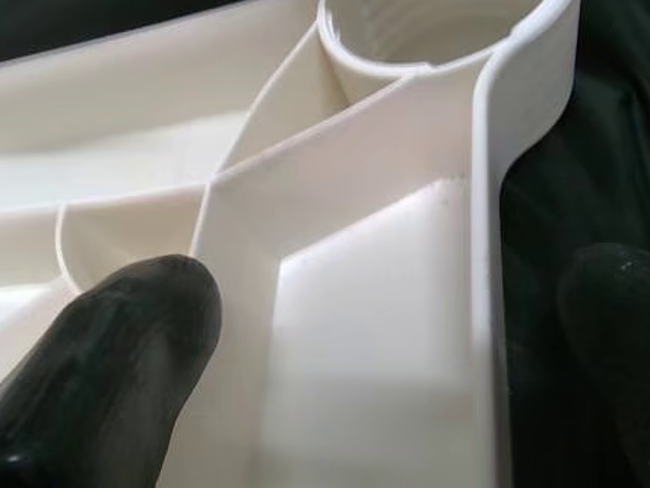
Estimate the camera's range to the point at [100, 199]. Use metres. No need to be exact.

0.15 metres, roughly.

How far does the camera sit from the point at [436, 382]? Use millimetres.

It's about 110 millimetres away.

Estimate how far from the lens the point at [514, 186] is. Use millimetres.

The camera is 131 millimetres from the point at [514, 186].

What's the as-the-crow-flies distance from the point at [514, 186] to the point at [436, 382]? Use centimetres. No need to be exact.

That's roughly 5 centimetres.

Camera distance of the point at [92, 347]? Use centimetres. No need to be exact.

I'd estimate 7 centimetres.

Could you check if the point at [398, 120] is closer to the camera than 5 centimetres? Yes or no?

No.

